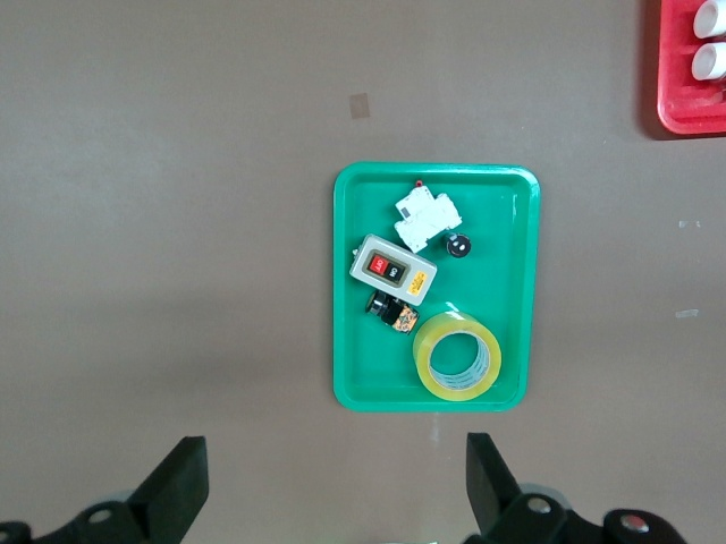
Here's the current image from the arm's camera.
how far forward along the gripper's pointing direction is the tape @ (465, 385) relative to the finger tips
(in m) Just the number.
0.410
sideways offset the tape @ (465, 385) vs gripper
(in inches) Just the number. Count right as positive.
5.6
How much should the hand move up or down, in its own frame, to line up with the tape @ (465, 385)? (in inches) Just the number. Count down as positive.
4.7
